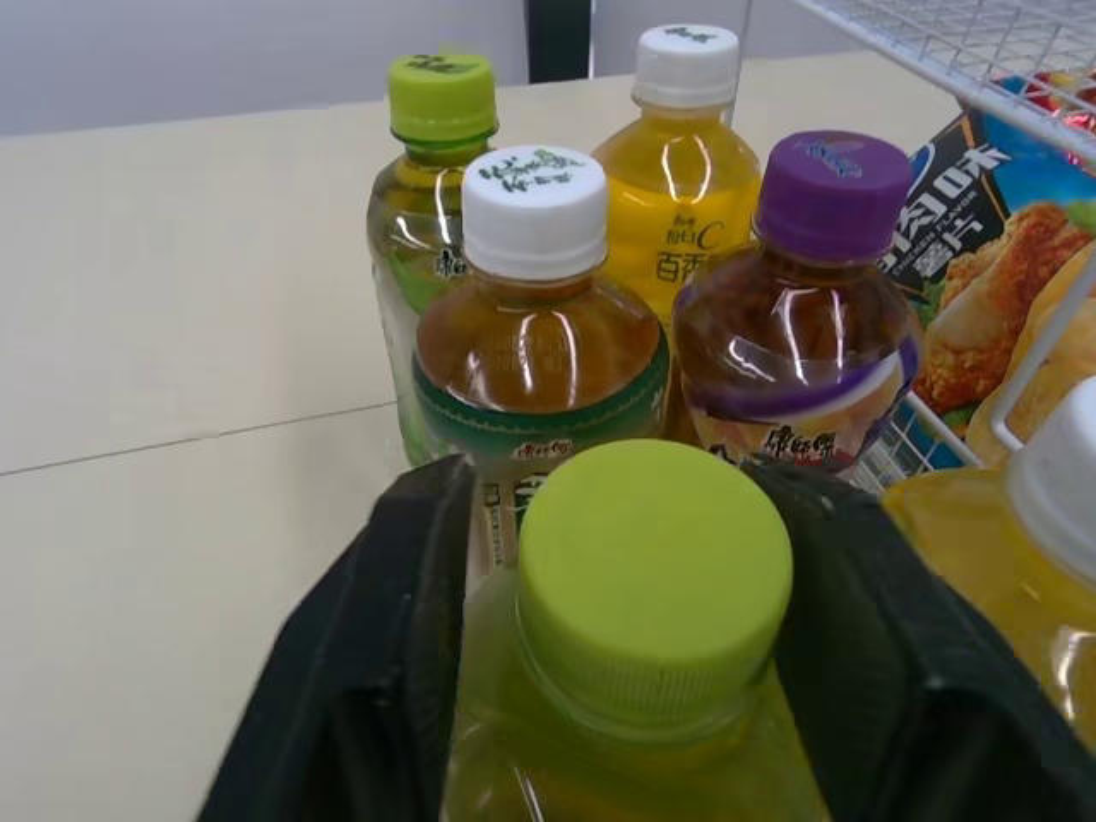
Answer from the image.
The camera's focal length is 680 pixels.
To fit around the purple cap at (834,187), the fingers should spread 2.8 centimeters.
